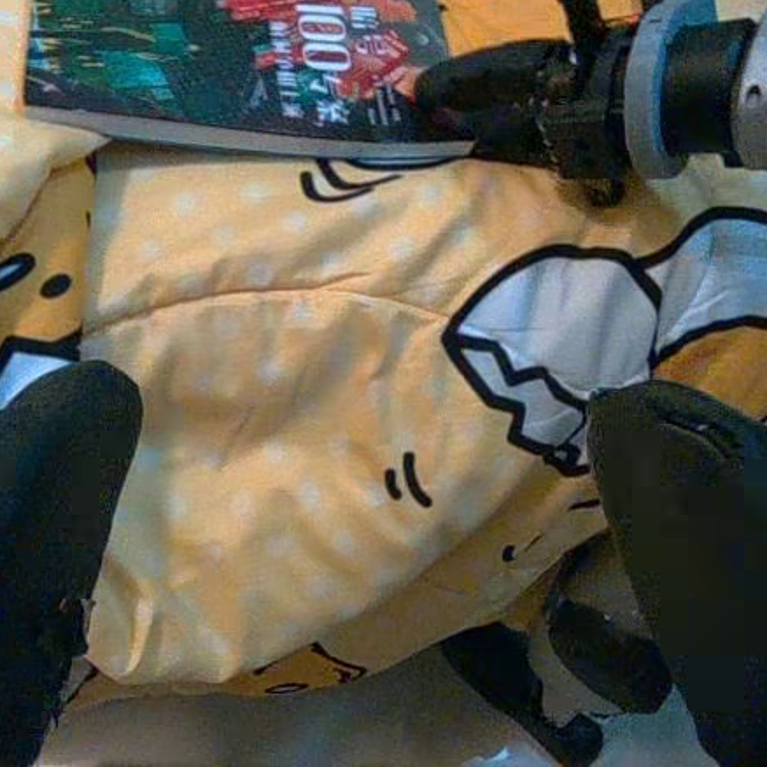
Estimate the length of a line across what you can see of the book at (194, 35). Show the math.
True size ≈ 19.3 cm
Endpoints: (31, 23), (447, 54)
Apparent size = √((447 - 31)² + (54 - 23)²) = 417 px
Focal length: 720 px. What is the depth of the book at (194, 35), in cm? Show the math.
Depth = focal length × true size / apparent size = 720 × 19.3 / 417 = 33.3 cm
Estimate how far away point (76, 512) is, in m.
0.08
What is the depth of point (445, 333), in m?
0.32
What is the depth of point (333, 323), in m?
0.31
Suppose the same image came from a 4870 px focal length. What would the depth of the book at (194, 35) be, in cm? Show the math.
Depth = focal length × true size / apparent size = 4870 × 19.3 / 417 = 225.4 cm
